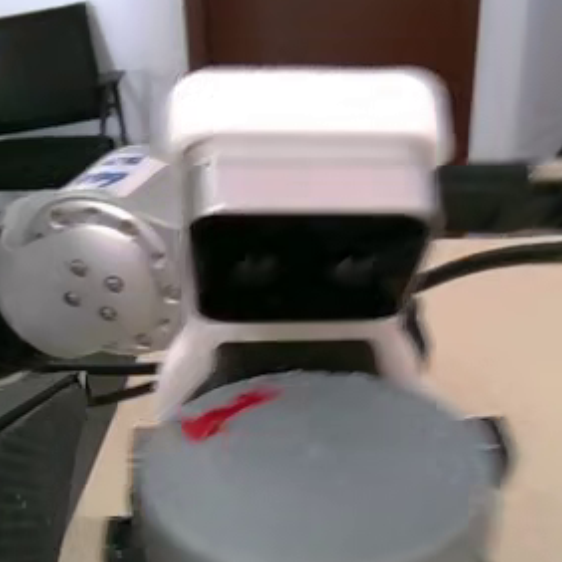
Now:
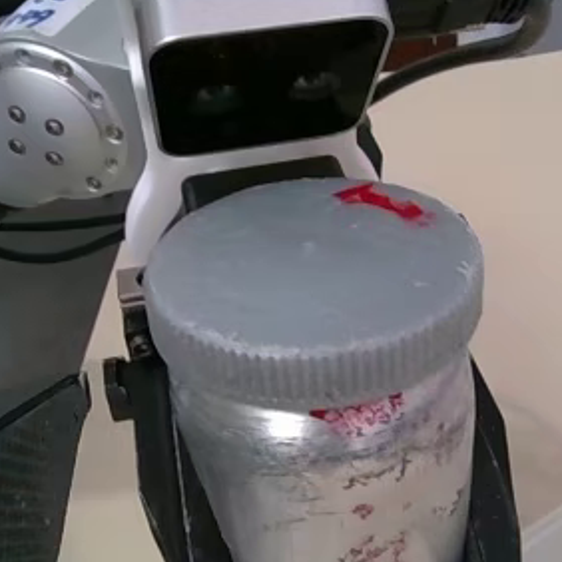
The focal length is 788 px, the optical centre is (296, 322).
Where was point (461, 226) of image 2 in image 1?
moved
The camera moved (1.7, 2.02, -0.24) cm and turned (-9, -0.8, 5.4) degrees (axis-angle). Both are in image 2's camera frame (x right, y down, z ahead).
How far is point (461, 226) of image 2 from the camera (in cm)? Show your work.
In image 1: it moved, so can't triangulate
Estimated depth: about 10.9 cm
